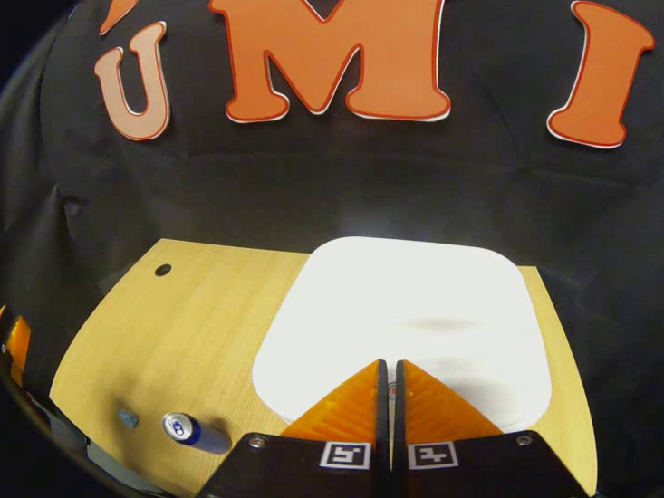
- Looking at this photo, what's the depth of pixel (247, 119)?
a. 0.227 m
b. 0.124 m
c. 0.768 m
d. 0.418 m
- d
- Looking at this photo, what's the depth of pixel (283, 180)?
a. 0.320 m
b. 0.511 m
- b
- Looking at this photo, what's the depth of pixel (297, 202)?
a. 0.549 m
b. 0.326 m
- a
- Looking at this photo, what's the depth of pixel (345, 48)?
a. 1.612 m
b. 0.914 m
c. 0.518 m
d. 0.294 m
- d
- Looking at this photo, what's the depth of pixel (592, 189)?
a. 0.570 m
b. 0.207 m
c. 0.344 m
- c
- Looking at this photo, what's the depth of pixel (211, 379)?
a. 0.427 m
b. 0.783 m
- a
